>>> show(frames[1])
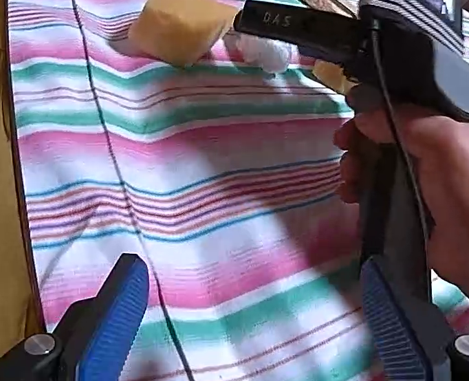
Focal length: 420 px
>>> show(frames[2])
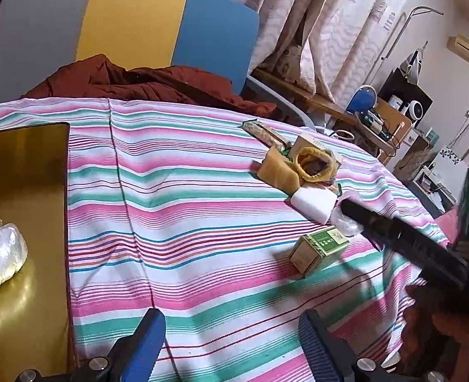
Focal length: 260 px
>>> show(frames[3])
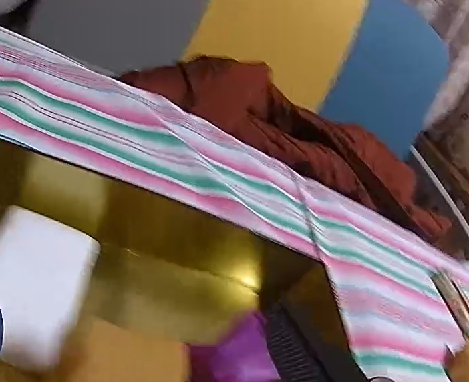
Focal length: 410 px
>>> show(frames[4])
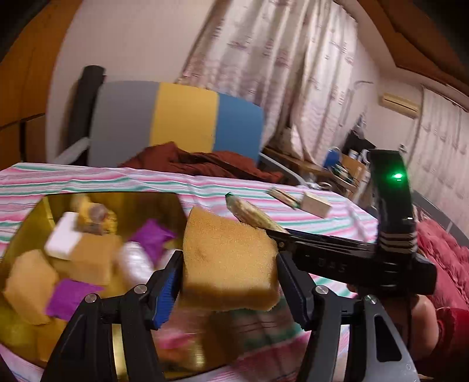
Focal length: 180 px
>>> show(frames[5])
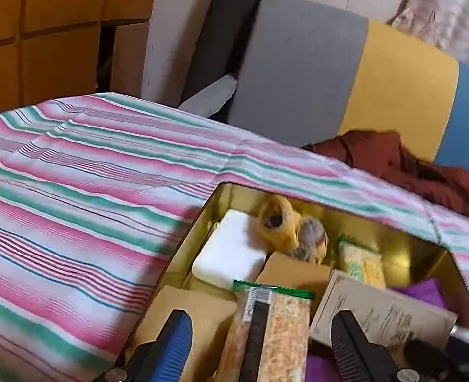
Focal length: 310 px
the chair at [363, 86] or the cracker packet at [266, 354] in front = The cracker packet
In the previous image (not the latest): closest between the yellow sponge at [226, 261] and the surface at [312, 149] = The yellow sponge at [226, 261]
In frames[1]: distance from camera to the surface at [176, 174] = 246 millimeters
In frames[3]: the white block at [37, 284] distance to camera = 193 millimeters
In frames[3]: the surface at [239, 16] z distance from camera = 917 millimeters
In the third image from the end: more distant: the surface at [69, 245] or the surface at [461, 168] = The surface at [461, 168]
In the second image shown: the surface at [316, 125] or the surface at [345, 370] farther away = The surface at [316, 125]
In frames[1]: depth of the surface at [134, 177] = 230 millimeters
